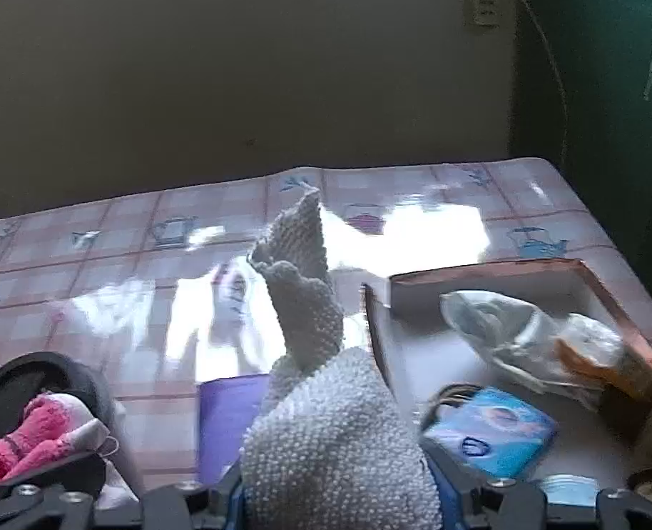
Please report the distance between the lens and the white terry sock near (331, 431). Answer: approximately 9.5 centimetres
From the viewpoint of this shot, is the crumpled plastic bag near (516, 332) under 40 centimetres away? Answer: yes
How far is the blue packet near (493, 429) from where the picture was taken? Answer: approximately 25.0 centimetres
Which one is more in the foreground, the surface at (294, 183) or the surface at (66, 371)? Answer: the surface at (66, 371)
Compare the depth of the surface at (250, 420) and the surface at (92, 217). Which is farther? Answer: the surface at (92, 217)
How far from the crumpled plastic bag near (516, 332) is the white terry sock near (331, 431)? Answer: approximately 24.7 centimetres
